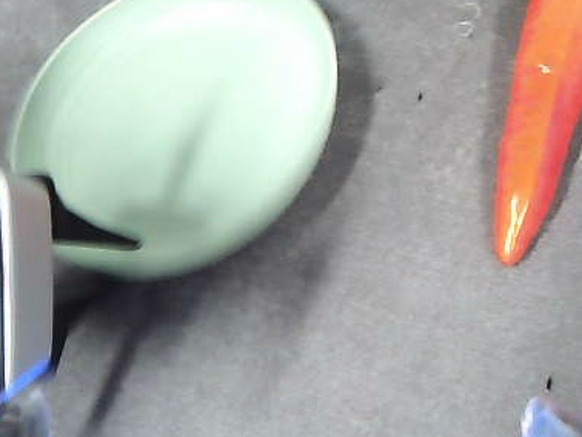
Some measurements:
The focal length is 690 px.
(1) What translation of the gripper, in its own frame, lands the fingertips on the carrot @ (551, 103) (centimeters)? A rough figure will do. Leave out the unit. Use signs: + is right and up and forward.
Solution: [12, 3, 21]
(2) What distance lies between the green plate @ (187, 103) and the tips of the gripper (centimeters)? A rough figure will do. Leave out the unit.
Solution: 32
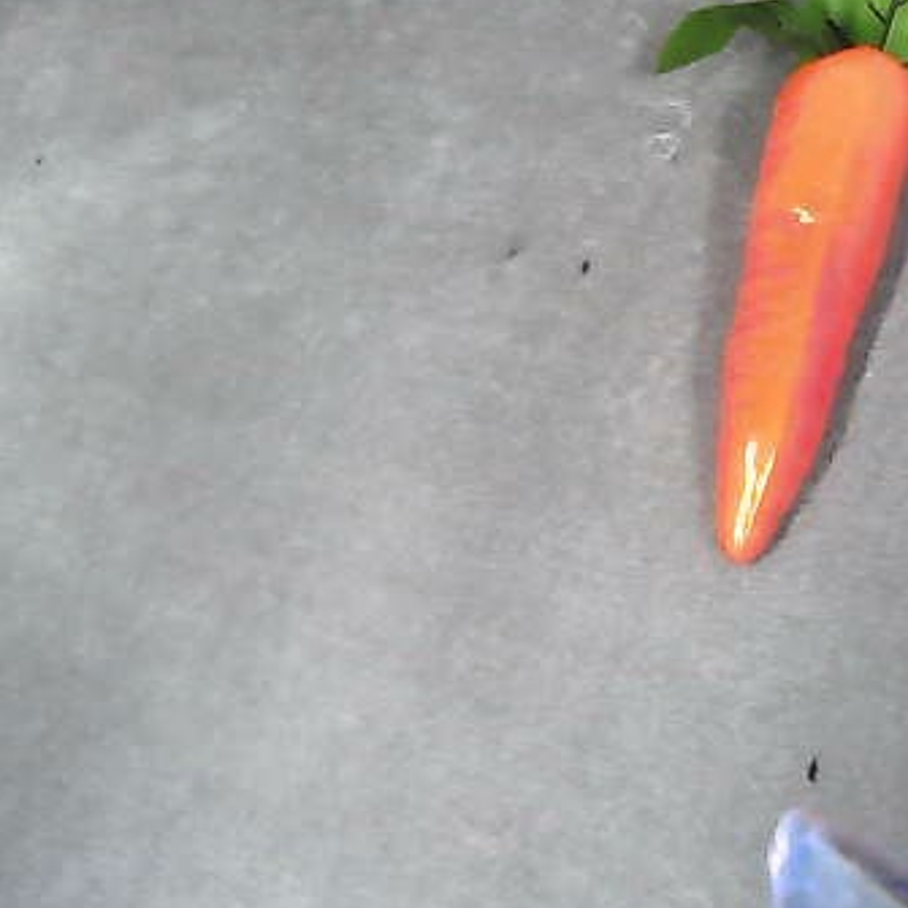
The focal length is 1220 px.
(3) What translation of the gripper, in its own frame, lands the fingertips on the carrot @ (809, 288) (centimeters)? A rough figure will do. Leave out the unit. Use signs: + is right and up and forward.
Solution: [11, 4, 21]
